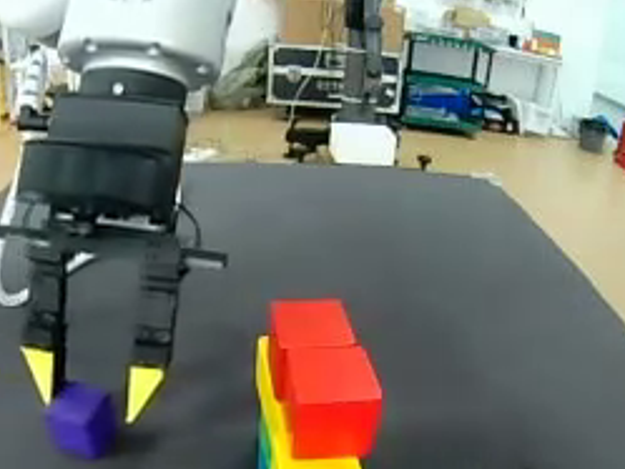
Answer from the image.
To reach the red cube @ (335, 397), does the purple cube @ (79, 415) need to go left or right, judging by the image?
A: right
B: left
A
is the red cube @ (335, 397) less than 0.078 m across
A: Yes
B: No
A
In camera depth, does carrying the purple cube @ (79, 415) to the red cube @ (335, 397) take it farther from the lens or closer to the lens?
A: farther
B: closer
B
